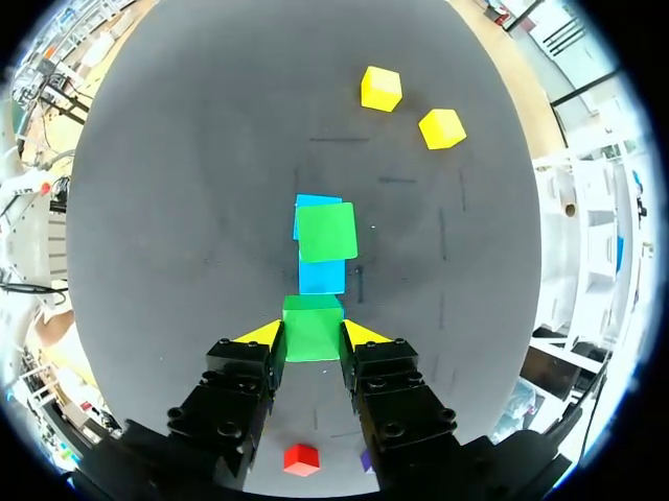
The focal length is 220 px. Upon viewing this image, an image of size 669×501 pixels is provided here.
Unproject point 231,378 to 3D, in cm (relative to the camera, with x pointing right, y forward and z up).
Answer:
(-3.2, 6.3, -4.8)

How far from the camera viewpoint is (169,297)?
162mm

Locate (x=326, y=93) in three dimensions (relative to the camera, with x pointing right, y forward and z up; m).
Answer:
(0.006, 0.171, 0.139)

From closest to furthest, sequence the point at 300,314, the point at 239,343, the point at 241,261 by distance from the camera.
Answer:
1. the point at 239,343
2. the point at 300,314
3. the point at 241,261

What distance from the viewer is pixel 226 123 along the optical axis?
16.5 centimetres

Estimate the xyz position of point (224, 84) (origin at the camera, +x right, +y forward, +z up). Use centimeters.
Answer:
(-9.7, 16.3, 16.0)

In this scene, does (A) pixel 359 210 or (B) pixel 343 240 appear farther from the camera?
(A) pixel 359 210

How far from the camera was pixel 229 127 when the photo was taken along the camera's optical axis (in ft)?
0.541

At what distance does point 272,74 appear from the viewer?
6.58 inches

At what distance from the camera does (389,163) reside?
0.175 m

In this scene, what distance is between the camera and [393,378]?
6.4 cm

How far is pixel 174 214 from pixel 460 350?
313mm

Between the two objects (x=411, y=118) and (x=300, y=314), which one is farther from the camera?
(x=411, y=118)

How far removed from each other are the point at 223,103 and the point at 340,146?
0.120 m

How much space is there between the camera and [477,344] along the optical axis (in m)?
0.185

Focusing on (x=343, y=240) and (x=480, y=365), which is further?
(x=480, y=365)

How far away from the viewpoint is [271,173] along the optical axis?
168 millimetres

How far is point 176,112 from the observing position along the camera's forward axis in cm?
16.0

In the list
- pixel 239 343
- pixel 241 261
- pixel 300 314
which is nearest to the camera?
pixel 239 343

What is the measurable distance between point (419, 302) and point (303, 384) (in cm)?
12.9

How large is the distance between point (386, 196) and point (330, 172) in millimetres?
50

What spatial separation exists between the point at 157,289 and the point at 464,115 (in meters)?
0.370

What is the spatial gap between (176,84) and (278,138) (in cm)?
15.7
